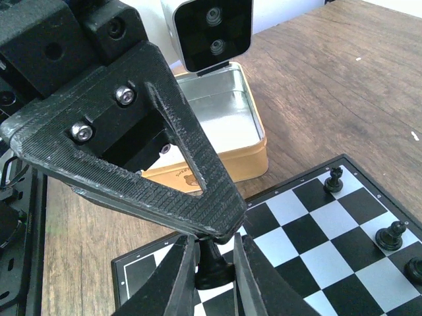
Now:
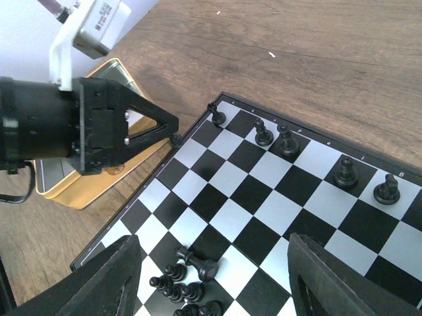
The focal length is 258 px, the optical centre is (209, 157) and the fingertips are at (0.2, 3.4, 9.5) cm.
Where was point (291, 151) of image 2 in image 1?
[420, 275]
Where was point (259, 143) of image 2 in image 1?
[379, 243]
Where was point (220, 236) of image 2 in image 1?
out of view
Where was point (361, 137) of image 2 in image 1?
out of view
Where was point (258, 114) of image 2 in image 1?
[385, 205]
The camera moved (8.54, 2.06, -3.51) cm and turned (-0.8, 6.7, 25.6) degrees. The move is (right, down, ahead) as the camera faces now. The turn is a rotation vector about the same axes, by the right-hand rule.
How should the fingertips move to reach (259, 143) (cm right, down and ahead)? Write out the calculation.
Same point in image 1: (379, 243)
Lens distortion: small
With the camera's turn undone = (379, 243) rotated by (0.8, -6.7, -25.6) degrees = (357, 164)
Shift in x = 357 - 259 = 98 px
Pixels from centre = 357 - 209 = 148 px
Depth = (focal length * move right - pixels from centre * move ahead) / shift = (258 * 8.54 - 148 * (-3.51)) / 98 = (2203.32 - (-519.48)) / 98 = 2722.8 / 98 = 27.8 cm
Right of the camera = (x - centre x) * depth / focal length = (259 - 209) * 27.8 / 258 = 5.4 cm
Down from the camera = (y - centre y) * depth / focal length = (143 - 157) * 27.8 / 258 = -1.5 cm
Offset = (right, down, depth) - fingertips = (5.4, -1.5, 27.8) - (0.2, 3.4, 9.5) = (5.2, -4.9, 18.3) cm
Would the fingertips close on that exact spot? no
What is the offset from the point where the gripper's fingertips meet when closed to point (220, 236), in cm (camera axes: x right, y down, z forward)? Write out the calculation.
Same point in image 1: out of view, so can't triangulate
Estimated depth ≈ 24.1 cm
Right of the camera = (x - centre x) * depth / focal length = (220 - 209) * 24.1 / 258 = 1.0 cm
Down from the camera = (y - centre y) * depth / focal length = (236 - 157) * 24.1 / 258 = 7.4 cm
Offset = (right, down, depth) - fingertips = (1.0, 7.4, 24.1) - (0.2, 3.4, 9.5) = (0.8, 4.0, 14.6) cm
Would the fingertips close on that exact spot? no
